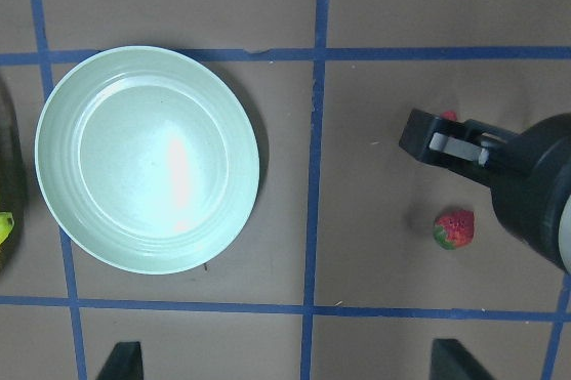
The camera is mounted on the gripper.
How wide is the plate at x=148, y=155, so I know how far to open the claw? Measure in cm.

19.4 cm

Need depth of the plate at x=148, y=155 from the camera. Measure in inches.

16.8 in

